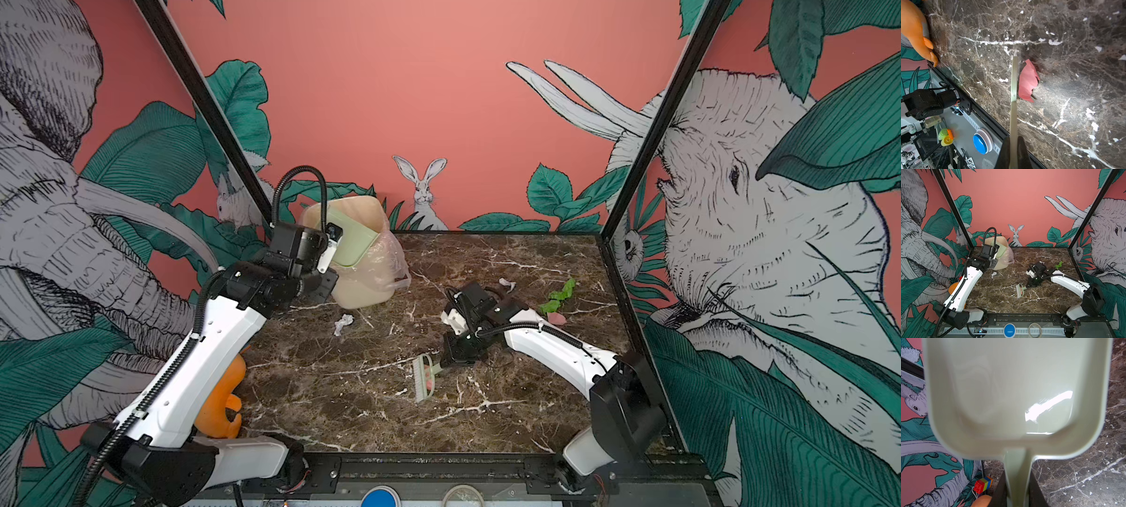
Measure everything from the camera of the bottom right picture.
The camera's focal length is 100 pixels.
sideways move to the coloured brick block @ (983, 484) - Left 5.1in.
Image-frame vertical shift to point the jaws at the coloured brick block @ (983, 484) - Down.
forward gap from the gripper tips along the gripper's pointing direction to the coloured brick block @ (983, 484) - 6.8in.
